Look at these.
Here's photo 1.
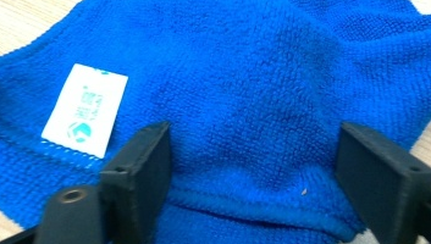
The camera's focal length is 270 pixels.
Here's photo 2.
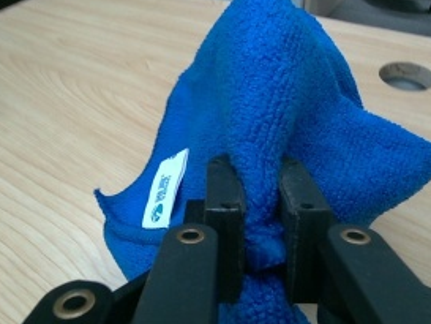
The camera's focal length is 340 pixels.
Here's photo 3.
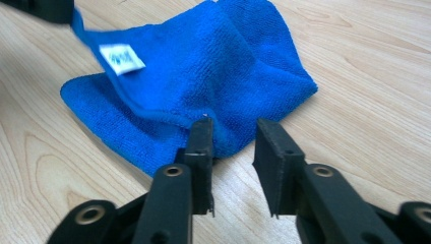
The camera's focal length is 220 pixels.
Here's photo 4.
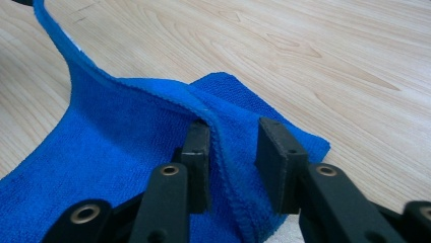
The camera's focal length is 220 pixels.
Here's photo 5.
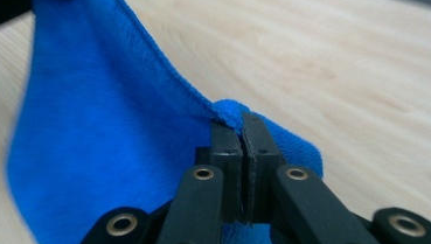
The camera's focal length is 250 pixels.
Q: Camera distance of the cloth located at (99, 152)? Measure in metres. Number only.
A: 0.212
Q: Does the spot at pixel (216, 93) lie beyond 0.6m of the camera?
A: No
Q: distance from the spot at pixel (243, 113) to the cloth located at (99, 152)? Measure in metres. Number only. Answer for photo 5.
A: 0.150
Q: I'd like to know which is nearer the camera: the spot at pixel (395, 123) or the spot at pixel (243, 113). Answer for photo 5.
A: spot at pixel (243, 113)
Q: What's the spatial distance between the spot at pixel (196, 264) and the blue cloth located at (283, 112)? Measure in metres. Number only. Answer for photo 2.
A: 0.058
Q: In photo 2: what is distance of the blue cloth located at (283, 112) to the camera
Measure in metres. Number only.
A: 0.103
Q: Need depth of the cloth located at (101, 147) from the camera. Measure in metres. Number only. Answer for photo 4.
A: 0.153
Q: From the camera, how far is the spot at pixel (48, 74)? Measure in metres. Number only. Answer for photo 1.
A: 0.124
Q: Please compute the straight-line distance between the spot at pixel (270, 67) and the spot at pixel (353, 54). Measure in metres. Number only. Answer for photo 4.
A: 0.088
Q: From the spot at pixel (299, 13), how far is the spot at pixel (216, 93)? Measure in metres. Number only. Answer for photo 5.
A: 0.175
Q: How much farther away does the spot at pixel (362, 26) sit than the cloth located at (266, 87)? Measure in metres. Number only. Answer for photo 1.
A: 0.026
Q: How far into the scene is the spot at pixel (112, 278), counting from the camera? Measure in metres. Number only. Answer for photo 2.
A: 0.203
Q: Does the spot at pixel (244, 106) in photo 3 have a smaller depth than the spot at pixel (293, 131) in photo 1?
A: No
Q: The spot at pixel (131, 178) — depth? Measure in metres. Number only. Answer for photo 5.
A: 0.198
